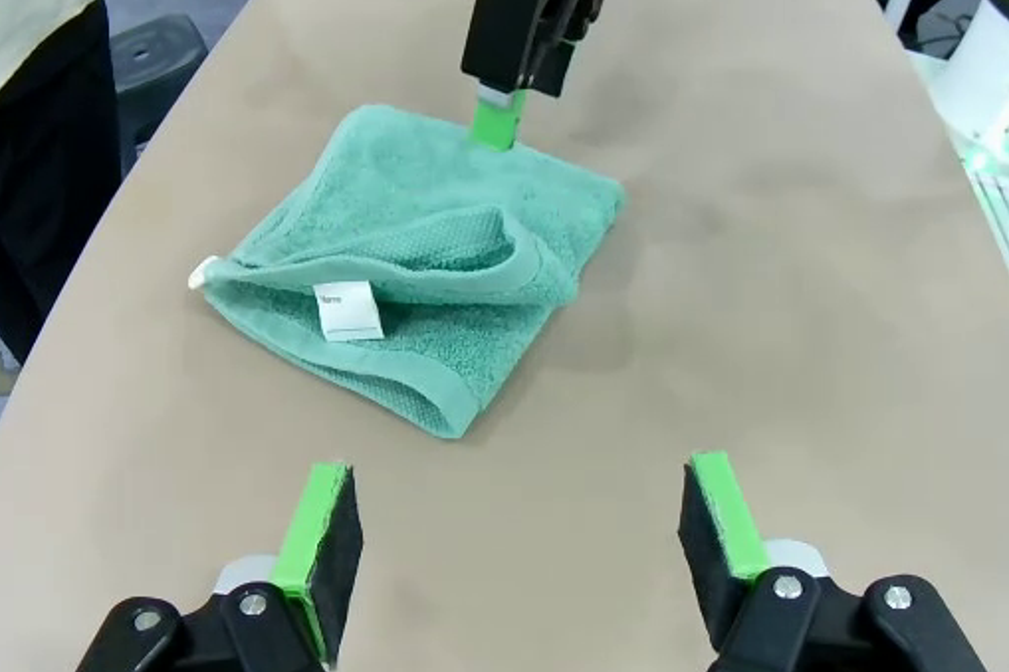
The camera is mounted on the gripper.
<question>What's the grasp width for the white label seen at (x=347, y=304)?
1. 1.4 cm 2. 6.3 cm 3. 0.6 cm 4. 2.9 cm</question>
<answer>4</answer>
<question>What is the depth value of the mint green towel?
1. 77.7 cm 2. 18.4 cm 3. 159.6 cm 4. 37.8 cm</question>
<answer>4</answer>
